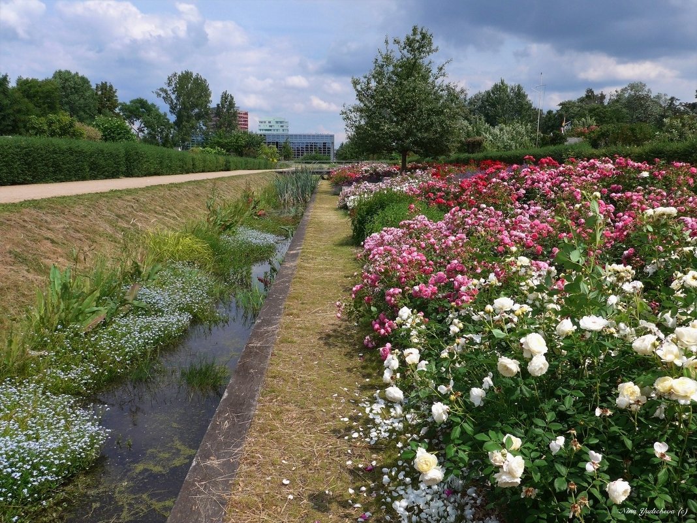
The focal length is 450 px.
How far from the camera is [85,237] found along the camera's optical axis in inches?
262

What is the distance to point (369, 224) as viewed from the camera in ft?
24.0

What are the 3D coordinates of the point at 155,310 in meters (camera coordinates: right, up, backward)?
(-2.10, -0.53, -4.91)

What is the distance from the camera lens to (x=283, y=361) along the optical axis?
3.61 m

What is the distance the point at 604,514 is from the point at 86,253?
653 centimetres

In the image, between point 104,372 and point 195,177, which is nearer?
point 104,372

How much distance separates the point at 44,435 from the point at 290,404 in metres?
1.44

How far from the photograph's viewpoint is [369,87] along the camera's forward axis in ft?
58.2

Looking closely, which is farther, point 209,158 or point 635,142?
point 209,158

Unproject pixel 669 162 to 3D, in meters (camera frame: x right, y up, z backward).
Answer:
(6.25, 1.93, -8.76)

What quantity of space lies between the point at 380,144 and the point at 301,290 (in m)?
13.0

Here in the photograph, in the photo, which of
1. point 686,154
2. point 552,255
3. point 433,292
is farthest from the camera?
point 686,154

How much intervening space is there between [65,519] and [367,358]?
220cm

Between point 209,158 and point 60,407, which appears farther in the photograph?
point 209,158

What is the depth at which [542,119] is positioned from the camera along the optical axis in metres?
64.8

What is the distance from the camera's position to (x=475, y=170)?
12.4 metres

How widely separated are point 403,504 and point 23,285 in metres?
4.66

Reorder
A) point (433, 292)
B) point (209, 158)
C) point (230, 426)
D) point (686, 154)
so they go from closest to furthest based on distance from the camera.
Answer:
point (230, 426) < point (433, 292) < point (686, 154) < point (209, 158)

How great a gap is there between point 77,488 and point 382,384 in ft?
6.39

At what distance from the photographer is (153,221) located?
28.7 feet

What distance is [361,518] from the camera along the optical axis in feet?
6.59

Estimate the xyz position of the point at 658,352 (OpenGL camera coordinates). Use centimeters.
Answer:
(94, -28, -137)

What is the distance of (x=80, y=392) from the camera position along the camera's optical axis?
349 cm
